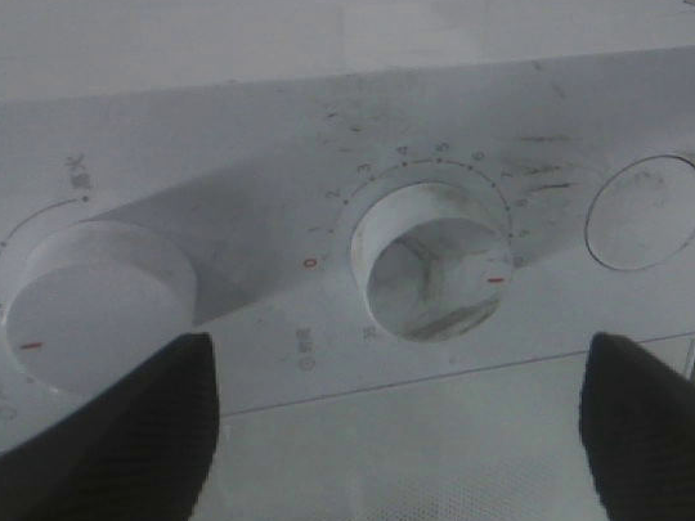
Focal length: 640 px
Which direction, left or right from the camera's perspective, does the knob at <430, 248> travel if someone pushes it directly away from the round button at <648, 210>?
left
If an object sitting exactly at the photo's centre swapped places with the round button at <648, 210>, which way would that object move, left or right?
right
